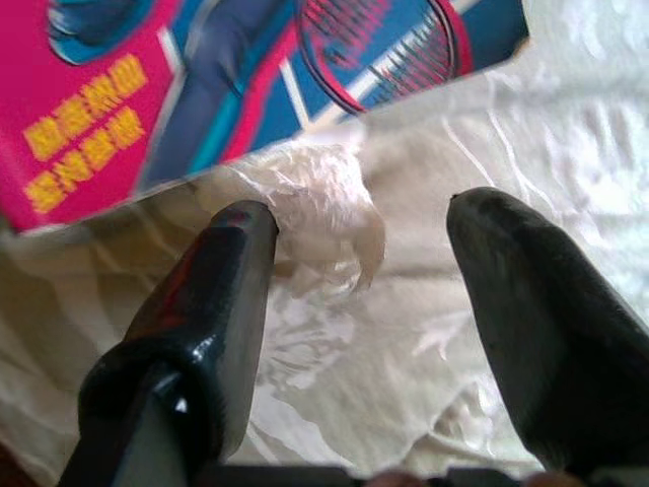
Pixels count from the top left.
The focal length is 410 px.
<question>Which of these two is further from the camera: the surface at (492, 88), the surface at (84, 335)?</question>
<answer>Looks like the surface at (492, 88).</answer>
<question>Which of these two is further from the camera: the surface at (229, 277), the surface at (427, 188)?</question>
<answer>Looks like the surface at (427, 188).</answer>
<question>Which of these two is further from the camera: the surface at (502, 138), the surface at (635, 95)?</question>
<answer>Looks like the surface at (635, 95).</answer>
<question>How far does the surface at (492, 88) sit from the surface at (84, 335)?</question>
<answer>They're about 0.144 m apart.</answer>
